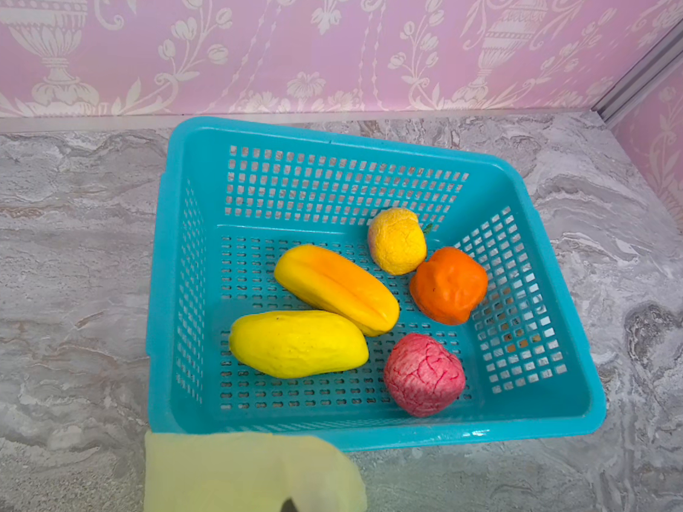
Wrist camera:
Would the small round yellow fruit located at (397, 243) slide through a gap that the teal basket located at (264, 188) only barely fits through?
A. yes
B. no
A
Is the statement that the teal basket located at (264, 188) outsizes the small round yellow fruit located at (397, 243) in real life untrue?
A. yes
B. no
B
